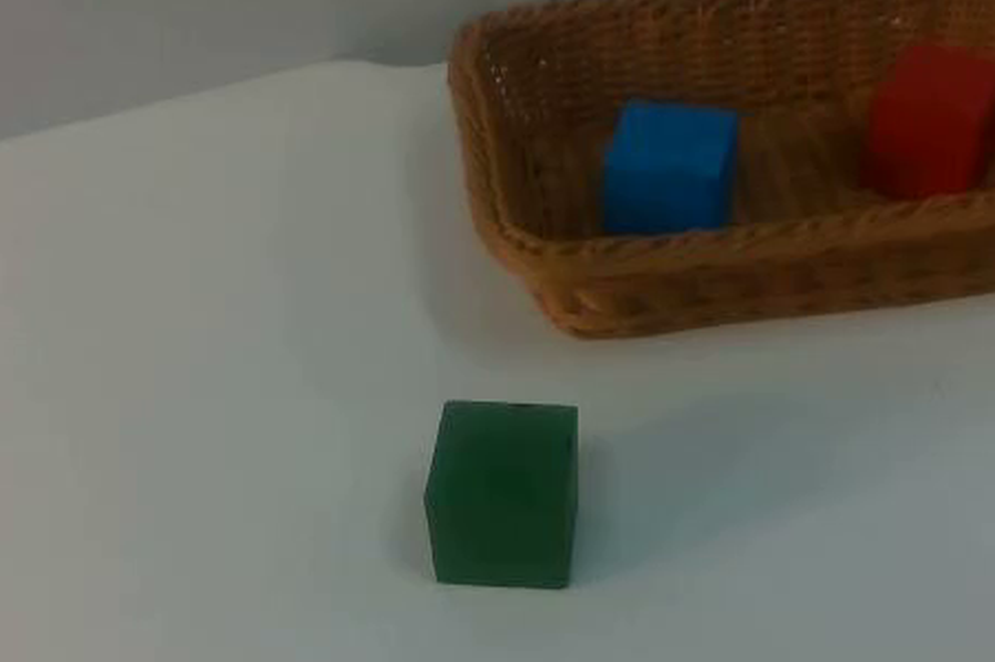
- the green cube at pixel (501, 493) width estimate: 5.2 centimetres
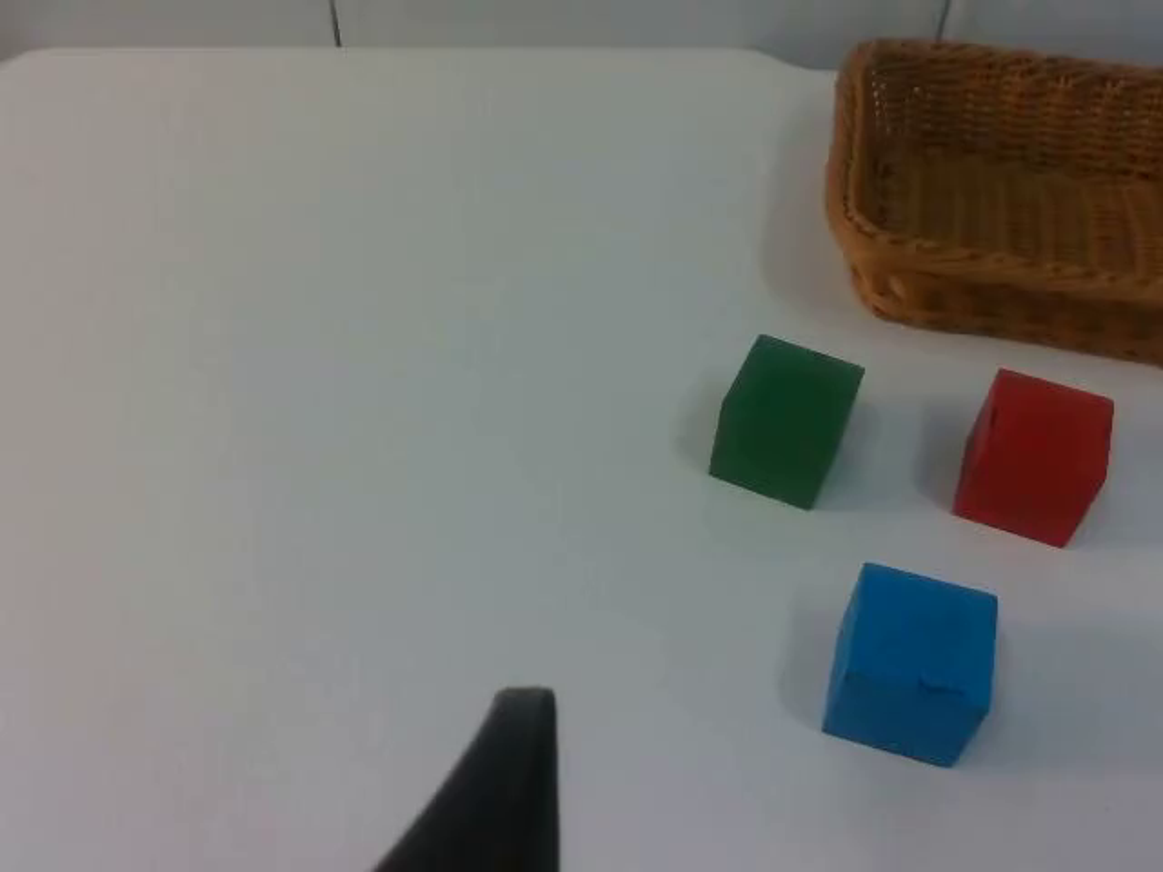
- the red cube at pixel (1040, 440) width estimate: 5.7 centimetres
